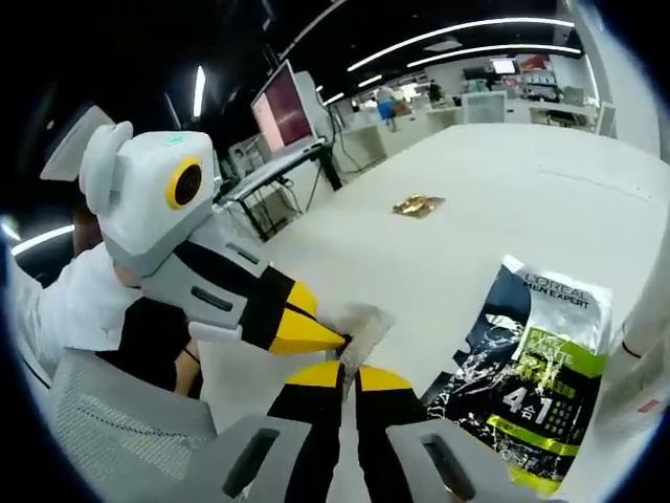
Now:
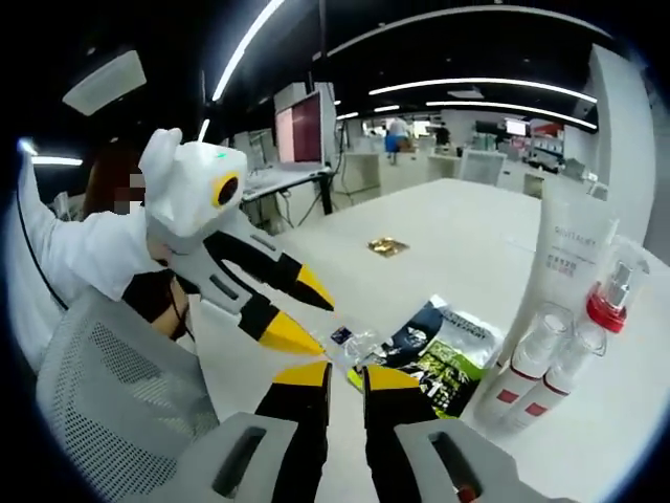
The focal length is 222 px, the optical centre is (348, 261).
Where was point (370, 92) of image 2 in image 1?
[348, 69]
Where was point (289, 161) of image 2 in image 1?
[280, 148]
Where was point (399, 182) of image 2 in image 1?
[405, 144]
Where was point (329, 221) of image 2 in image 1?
[340, 195]
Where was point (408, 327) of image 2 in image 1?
[486, 314]
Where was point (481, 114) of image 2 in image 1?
[464, 63]
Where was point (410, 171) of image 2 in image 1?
[413, 131]
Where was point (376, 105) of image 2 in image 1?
[358, 80]
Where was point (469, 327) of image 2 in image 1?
[565, 293]
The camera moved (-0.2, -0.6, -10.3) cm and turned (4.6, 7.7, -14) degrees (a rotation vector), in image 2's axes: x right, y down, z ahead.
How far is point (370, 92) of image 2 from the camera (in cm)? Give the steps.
Match in image 1: (348, 69)
Lens distortion: too large to triangulate
Estimated depth: about 413.1 cm
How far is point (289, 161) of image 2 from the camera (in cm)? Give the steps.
Match in image 1: (280, 148)
Lens distortion: too large to triangulate
Estimated depth: about 74.5 cm
